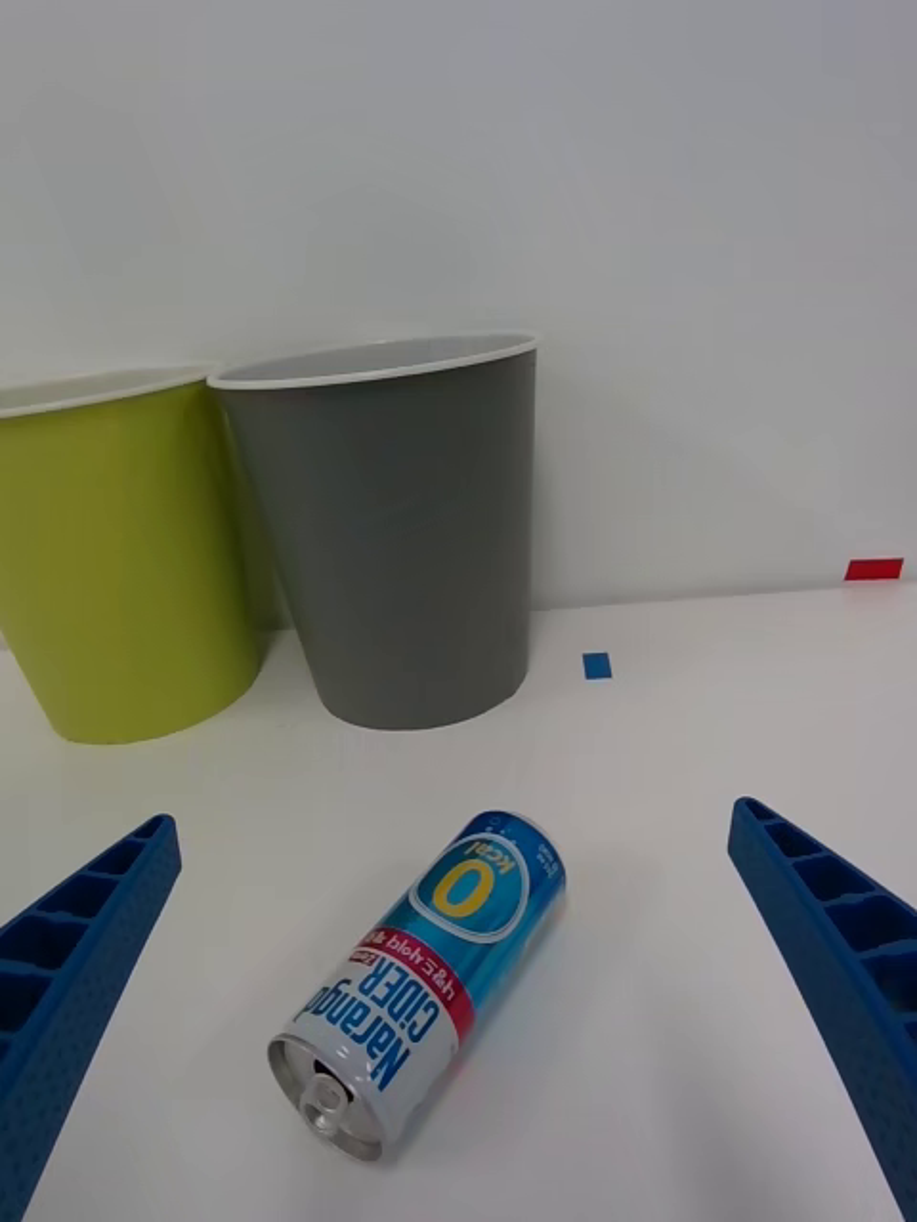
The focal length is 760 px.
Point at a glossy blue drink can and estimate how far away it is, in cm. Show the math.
Pixel: (421, 1003)
Edges: (308, 1122), (552, 849)
Span in pixels = sqrt((552 - 308)^2 + (1122 - 849)^2) = 366 px
Actual span ≈ 13.6 cm
Depth = focal length * actual span / span in pixels = 760 * 13.6 / 366 = 28.2 cm
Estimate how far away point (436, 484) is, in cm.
41.4
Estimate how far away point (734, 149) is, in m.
0.49
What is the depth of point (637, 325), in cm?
54.5
